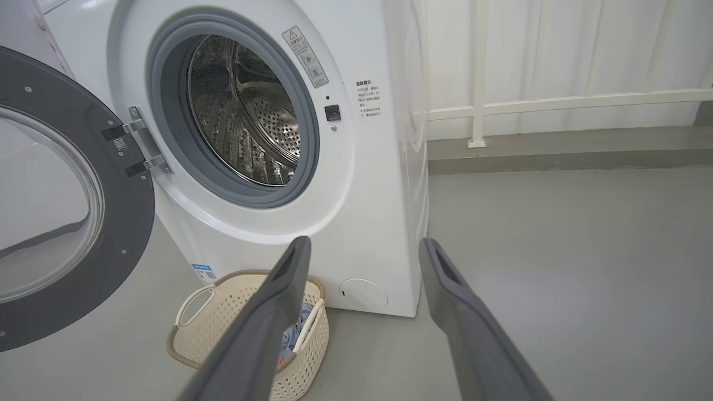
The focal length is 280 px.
The white railing at 557,103 is at a depth of 0.991 m.
Pixel 532,84 is at a depth of 1.000 m.
Pixel 115,15 is at a depth of 0.390 m.
